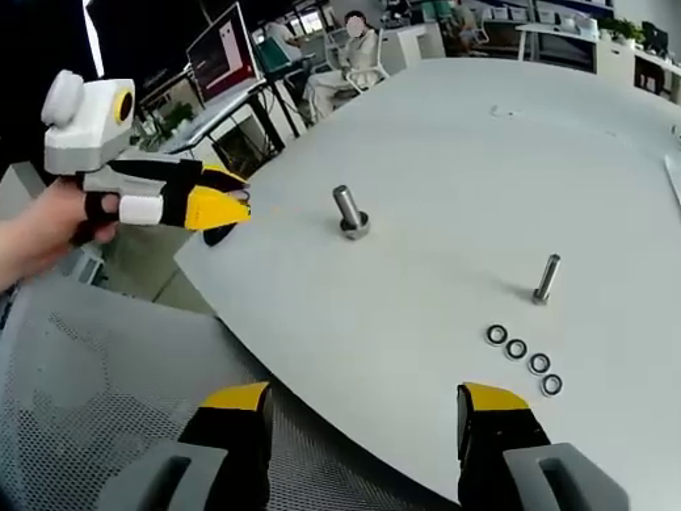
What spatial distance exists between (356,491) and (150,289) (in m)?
2.749

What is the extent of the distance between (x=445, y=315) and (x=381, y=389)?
88 mm

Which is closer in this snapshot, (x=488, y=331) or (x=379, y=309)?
(x=488, y=331)

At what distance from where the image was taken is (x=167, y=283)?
2.118m

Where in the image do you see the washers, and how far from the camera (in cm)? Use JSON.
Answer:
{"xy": [516, 348], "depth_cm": 18.8}

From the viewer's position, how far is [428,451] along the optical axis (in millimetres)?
165

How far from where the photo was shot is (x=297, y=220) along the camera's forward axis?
1.391 ft

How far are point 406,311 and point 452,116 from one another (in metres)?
0.445

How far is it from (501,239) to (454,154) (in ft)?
0.636

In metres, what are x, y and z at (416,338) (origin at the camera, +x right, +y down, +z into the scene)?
(0.067, 0.073, 0.232)

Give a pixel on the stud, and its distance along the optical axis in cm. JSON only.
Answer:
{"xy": [349, 212], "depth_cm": 32.1}

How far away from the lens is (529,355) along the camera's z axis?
0.179m

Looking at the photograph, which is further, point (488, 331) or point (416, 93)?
point (416, 93)

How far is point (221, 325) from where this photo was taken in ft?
1.136

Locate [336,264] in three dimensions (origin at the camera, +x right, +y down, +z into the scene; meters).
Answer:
(-0.005, 0.011, 0.329)

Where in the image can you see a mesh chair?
[99, 386]

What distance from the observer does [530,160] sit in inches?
12.76

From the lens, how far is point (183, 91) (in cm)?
363.9

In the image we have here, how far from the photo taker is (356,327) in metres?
0.263

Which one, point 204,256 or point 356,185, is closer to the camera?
point 356,185
